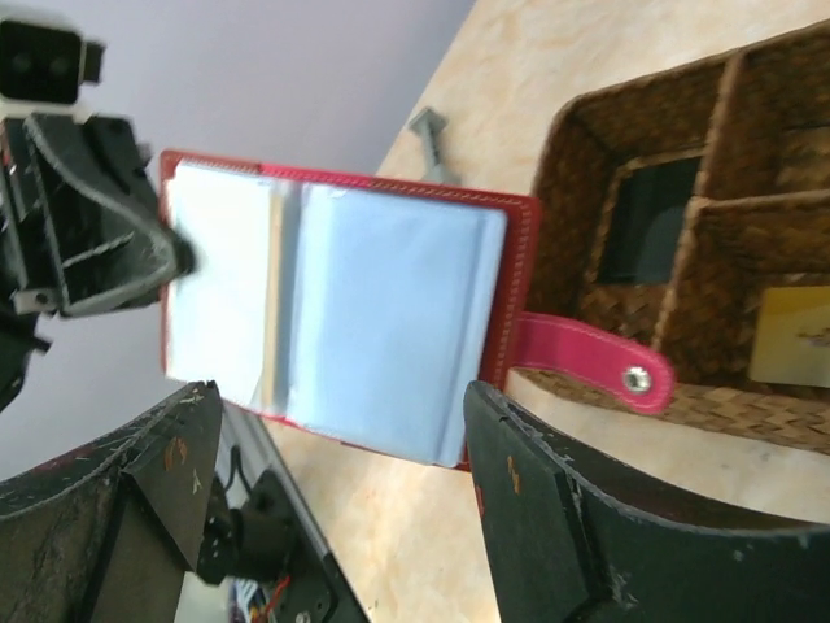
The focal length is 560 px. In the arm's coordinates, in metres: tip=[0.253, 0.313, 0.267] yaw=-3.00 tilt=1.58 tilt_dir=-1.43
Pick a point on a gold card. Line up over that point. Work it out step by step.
Gold card: at (828, 340)
Where the gripper would land: (718, 575)
Error right in the picture ≈ 0.093 m
Error up in the picture ≈ 0.089 m
Picture right, in the arm's axes = (cos(yaw), sin(yaw)) = (cos(-3.00), sin(-3.00)) = (-0.990, -0.141)
Picture up, in the arm's axes = (-sin(yaw), cos(yaw)) = (0.141, -0.990)
Move = error right × picture right + error up × picture up = 0.093 × (-0.990, -0.141) + 0.089 × (0.141, -0.990) = (-0.080, -0.101) m
New position = tip + move = (0.253, 0.313) + (-0.080, -0.101) = (0.173, 0.212) m
Distance to move = √((-0.080)² + (-0.101)²) = 0.129 m
Lined up before moving (within 0.02 m)? 0.129 ≥ 0.02, so no
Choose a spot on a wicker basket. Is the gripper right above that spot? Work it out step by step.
Wicker basket: at (782, 109)
Where the gripper would land: (718, 575)
Error right in the picture ≈ 0.140 m
Error up in the picture ≈ 0.218 m
Picture right, in the arm's axes = (cos(yaw), sin(yaw)) = (cos(-3.00), sin(-3.00)) = (-0.990, -0.141)
Picture up, in the arm's axes = (-sin(yaw), cos(yaw)) = (0.141, -0.990)
Move = error right × picture right + error up × picture up = 0.140 × (-0.990, -0.141) + 0.218 × (0.141, -0.990) = (-0.108, -0.236) m
New position = tip + move = (0.253, 0.313) + (-0.108, -0.236) = (0.145, 0.077) m
Distance to move = √((-0.108)² + (-0.236)²) = 0.260 m
Lined up (within 0.02 m)? 0.260 ≥ 0.02, so no
